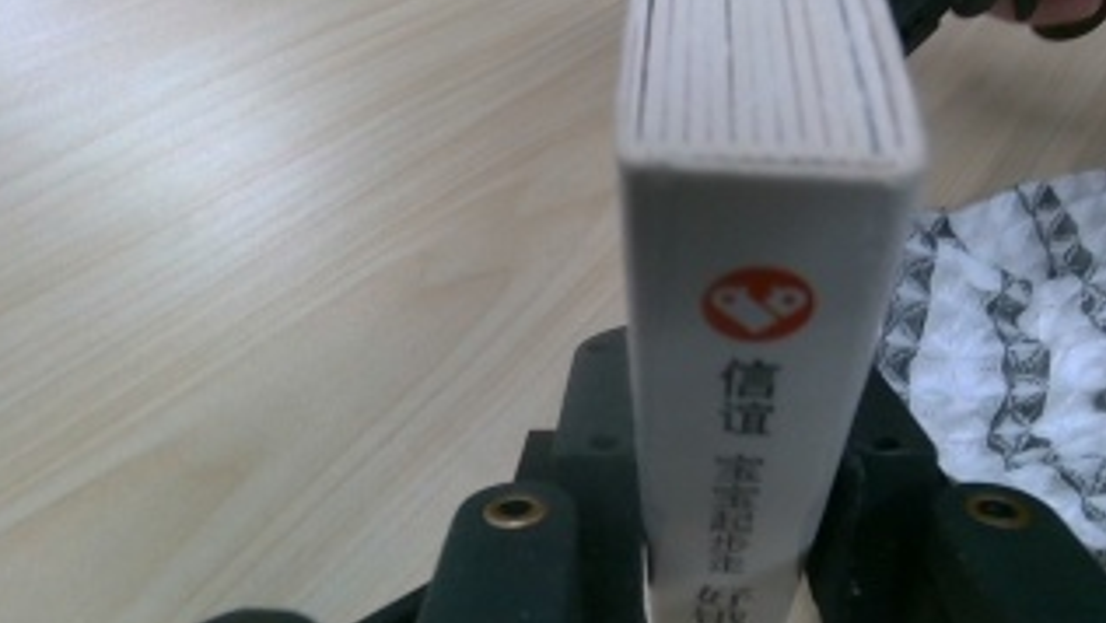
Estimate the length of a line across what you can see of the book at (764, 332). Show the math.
Actual size ≈ 1.7 cm
Edge pixels: (631, 332), (876, 332)
Apparent size = 876 - 631 = 245 px
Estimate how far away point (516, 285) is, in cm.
20.3
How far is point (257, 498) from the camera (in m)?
0.159
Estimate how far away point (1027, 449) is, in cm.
16.9
